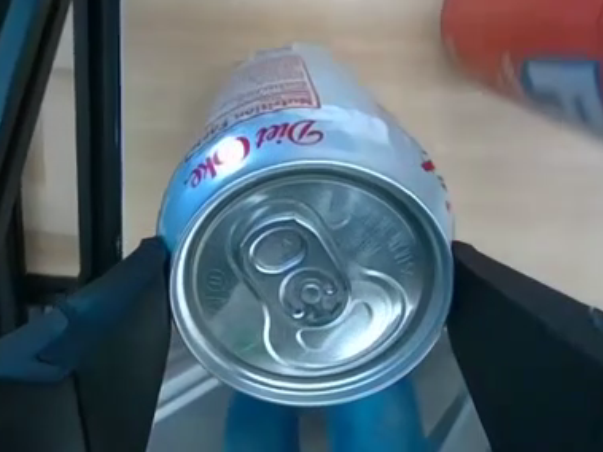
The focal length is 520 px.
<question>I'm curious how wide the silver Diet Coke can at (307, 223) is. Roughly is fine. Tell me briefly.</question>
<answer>In reality, the silver Diet Coke can at (307, 223) is 6 cm wide.</answer>
